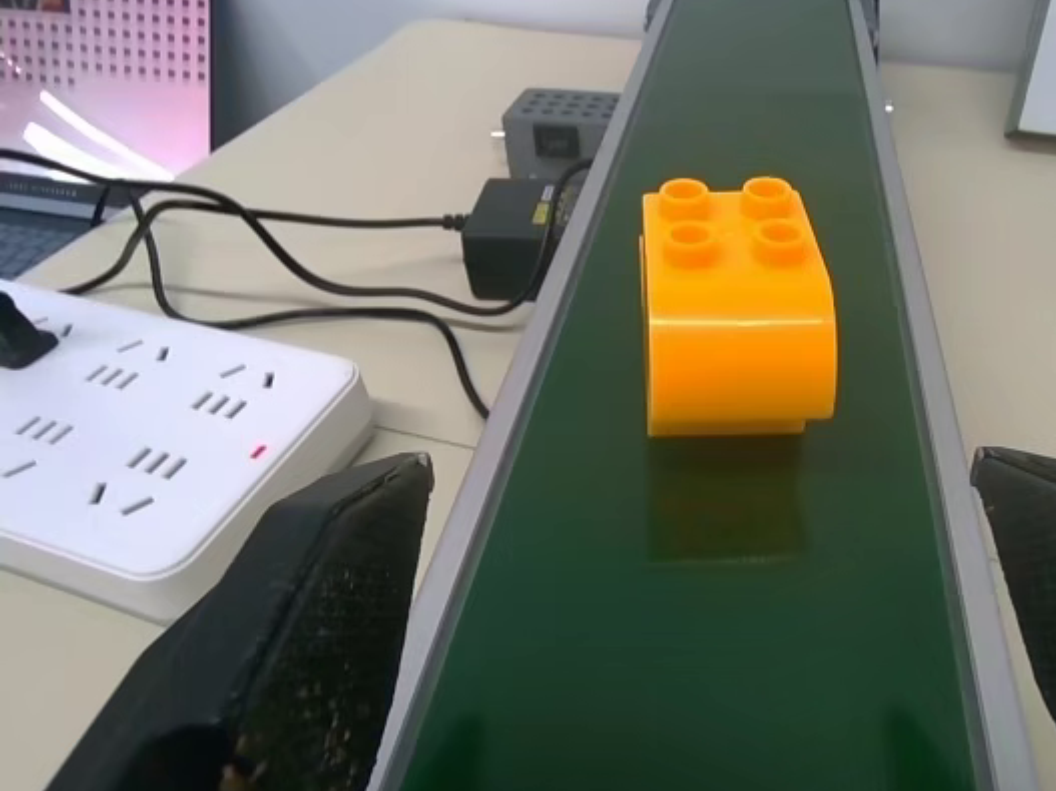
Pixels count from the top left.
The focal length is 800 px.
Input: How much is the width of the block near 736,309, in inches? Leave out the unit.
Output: 1.3
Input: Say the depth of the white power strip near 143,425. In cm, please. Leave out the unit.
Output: 24.6
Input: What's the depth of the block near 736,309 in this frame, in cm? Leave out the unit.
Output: 13.6
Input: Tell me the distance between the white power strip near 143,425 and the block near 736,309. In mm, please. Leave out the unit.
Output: 204
